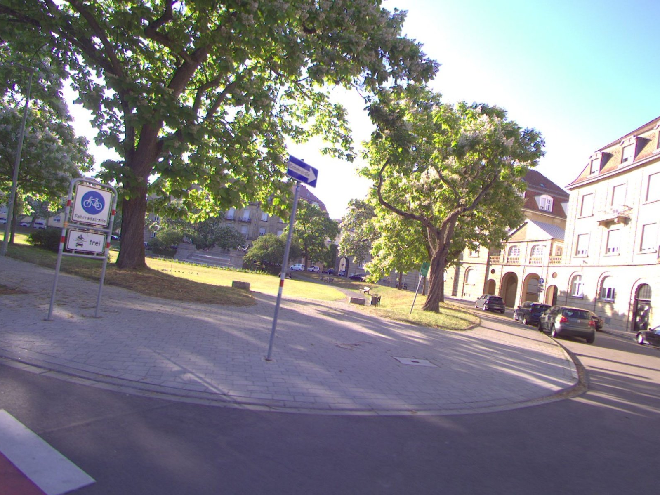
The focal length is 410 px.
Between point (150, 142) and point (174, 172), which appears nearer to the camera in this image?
point (174, 172)

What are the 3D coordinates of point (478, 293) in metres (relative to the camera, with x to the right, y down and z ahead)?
(21.99, 6.58, 58.78)

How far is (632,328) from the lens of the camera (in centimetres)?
3193

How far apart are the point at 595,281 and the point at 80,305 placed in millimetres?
42143

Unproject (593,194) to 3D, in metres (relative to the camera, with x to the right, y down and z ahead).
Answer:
(26.87, -5.18, 40.19)

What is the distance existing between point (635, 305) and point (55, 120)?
44.6 metres

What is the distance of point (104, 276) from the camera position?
1289 cm

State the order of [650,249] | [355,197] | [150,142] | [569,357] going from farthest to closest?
[355,197] → [650,249] → [150,142] → [569,357]

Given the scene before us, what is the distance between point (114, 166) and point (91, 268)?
11.0 feet

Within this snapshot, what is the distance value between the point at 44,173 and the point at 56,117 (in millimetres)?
11063

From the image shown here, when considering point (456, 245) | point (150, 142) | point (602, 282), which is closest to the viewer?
point (150, 142)

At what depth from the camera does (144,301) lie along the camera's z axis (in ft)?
32.0

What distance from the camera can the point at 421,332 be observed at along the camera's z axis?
37.2 ft

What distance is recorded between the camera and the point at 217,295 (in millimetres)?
11916

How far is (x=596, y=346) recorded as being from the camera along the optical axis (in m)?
16.8

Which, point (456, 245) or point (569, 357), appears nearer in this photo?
point (569, 357)

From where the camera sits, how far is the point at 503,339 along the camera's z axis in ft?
42.9

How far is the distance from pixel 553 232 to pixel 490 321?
116 feet

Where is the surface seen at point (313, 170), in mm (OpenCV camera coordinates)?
(-247, -1138, 6307)

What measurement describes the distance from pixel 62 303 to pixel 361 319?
7.38 meters

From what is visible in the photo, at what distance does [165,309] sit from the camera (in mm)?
8994

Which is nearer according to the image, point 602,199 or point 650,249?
point 650,249

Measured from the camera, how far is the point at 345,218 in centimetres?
5681
